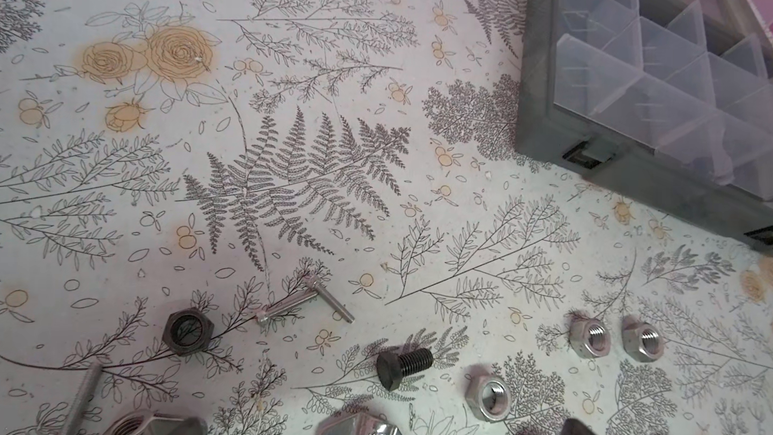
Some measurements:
Panning a tight window horizontally from the silver screw at x=74, y=415 toward the black bolt at x=396, y=367: is that a pan to the right or left? Answer: Right.
In a horizontally flipped copy of this photo, which side would the black bolt at x=396, y=367 be on compared with the silver screw at x=74, y=415, right or left? Answer: Left.
